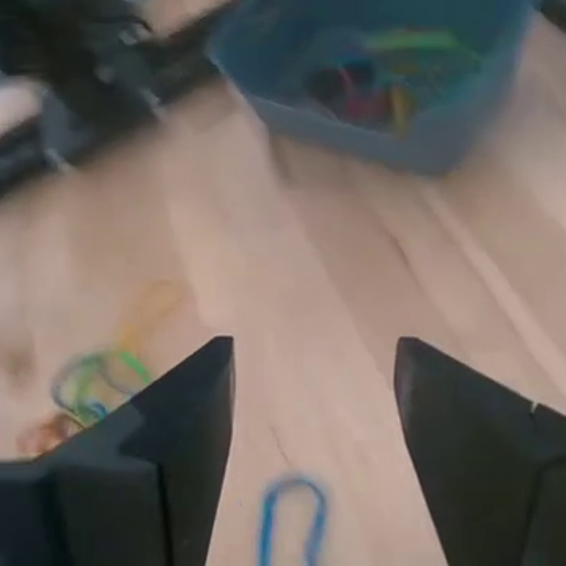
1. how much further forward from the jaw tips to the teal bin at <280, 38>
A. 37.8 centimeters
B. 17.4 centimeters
A
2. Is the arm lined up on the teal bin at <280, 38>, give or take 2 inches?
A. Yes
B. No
B
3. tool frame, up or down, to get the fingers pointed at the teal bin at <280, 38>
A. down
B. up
B
